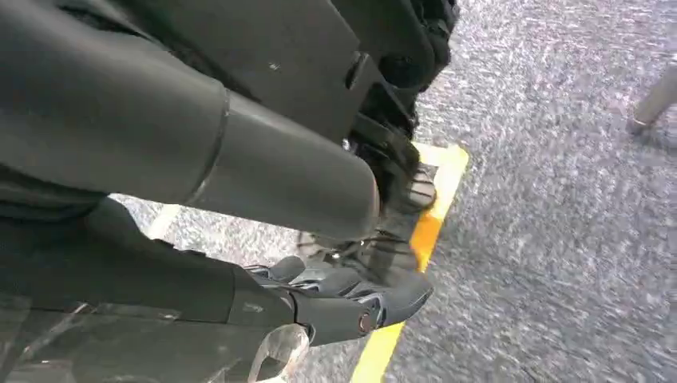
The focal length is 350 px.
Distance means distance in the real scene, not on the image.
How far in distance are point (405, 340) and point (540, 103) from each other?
1.862ft

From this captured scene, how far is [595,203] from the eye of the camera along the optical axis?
66.0cm

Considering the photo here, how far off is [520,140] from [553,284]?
0.956ft

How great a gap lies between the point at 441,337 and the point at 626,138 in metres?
0.540

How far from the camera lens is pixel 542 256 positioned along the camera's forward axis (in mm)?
652

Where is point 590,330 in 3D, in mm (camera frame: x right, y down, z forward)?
(443, 241, 603)

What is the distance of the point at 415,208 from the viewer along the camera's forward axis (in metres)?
0.706

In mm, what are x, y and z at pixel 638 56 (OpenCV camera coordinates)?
(633, -292, 724)

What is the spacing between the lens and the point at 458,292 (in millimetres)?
661

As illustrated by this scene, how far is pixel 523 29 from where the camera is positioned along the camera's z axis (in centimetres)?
78.4

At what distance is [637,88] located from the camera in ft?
2.312

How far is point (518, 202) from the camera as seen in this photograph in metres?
0.685

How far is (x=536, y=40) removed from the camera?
30.39 inches

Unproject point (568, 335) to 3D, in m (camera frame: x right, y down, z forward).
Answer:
(0.406, 0.251, 0.605)

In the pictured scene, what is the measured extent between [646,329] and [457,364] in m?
0.321

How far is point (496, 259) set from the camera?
664mm

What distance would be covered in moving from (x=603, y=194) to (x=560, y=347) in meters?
0.302

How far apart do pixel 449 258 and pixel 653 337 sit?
13.74 inches
